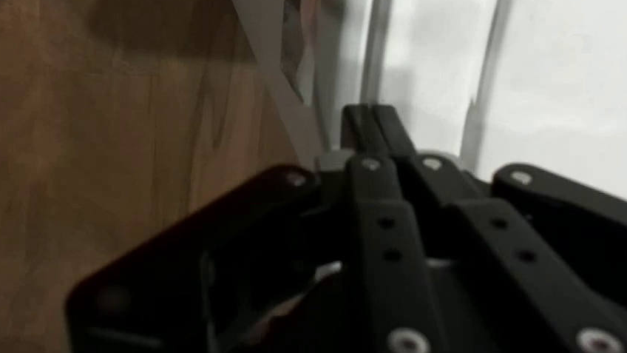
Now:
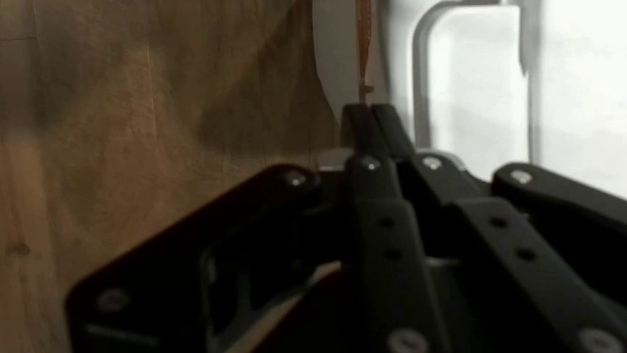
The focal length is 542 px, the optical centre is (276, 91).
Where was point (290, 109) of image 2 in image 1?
[192, 10]
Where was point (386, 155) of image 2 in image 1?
on the gripper
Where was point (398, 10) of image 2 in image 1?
out of view
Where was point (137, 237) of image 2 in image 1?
[8, 125]
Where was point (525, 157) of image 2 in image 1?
[476, 80]
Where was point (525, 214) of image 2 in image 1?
on the gripper
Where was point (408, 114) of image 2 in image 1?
[364, 16]
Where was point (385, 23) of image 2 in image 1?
out of view
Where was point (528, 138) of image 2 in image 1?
[484, 60]
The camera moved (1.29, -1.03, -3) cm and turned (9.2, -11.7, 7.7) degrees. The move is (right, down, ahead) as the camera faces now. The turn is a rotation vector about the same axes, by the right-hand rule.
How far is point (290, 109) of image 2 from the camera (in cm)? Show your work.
Match in image 1: (192, 10)
Lens distortion: small
Corrected for the turn = (192, 10) rotated by (-9.2, 11.7, -7.7) degrees = (299, 102)
Shift in x = 299 − 290 = 9 px, too small to triangulate
Estimated depth ≈ 77.4 cm
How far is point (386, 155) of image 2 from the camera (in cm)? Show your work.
Match in image 1: it moves with the camera, so can't triangulate
Estimated depth ≈ 13.8 cm
